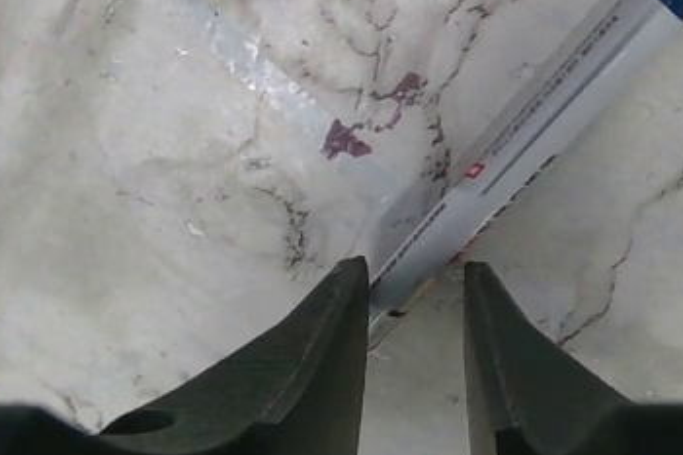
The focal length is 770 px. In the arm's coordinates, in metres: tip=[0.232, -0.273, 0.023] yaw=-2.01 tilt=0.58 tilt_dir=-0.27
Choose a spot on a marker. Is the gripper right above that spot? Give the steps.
Marker: pixel (613, 43)
Where the gripper would land: (420, 263)
Gap right in the picture ≈ 0.036 m
Gap up in the picture ≈ 0.046 m
Picture right, in the arm's axes = (cos(yaw), sin(yaw)) = (cos(-2.01), sin(-2.01)) = (-0.425, -0.905)
Picture up, in the arm's axes = (-sin(yaw), cos(yaw)) = (0.905, -0.425)
Move = gap right × picture right + gap up × picture up = 0.036 × (-0.425, -0.905) + 0.046 × (0.905, -0.425) = (0.026, -0.052) m
New position = tip + move = (0.232, -0.273) + (0.026, -0.052) = (0.258, -0.325) m
Length of the move = √(0.026² + (-0.052)²) = 0.058 m
Lined up (within 0.02 m)? 0.058 ≥ 0.02, so no
